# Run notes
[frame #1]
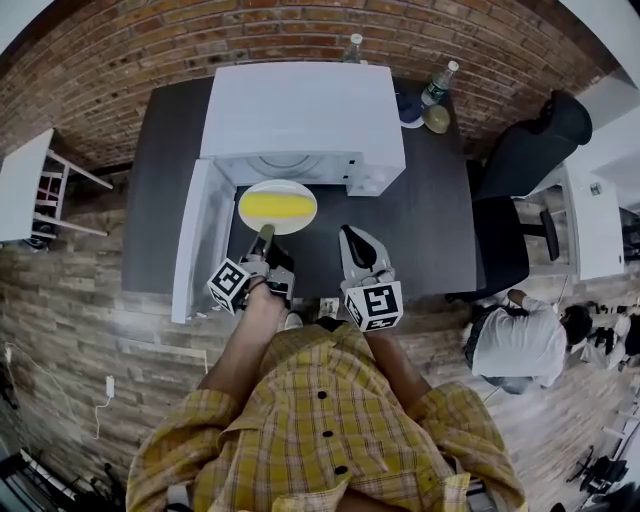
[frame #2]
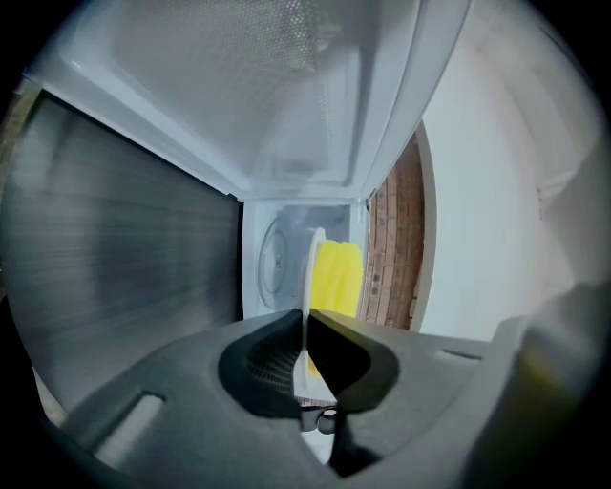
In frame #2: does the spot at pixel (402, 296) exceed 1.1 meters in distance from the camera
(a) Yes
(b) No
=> (b)
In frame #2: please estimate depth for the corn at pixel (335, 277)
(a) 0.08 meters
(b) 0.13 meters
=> (b)
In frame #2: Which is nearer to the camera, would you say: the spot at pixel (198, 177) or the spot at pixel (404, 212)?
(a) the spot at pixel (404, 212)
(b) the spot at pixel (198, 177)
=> (b)
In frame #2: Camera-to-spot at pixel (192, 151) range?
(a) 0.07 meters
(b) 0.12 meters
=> (b)
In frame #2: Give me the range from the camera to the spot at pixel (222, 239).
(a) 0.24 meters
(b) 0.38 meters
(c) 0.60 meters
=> (a)
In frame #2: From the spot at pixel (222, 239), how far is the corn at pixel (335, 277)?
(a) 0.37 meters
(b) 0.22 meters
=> (b)
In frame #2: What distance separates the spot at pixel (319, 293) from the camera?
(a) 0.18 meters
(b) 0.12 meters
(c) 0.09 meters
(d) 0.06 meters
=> (b)
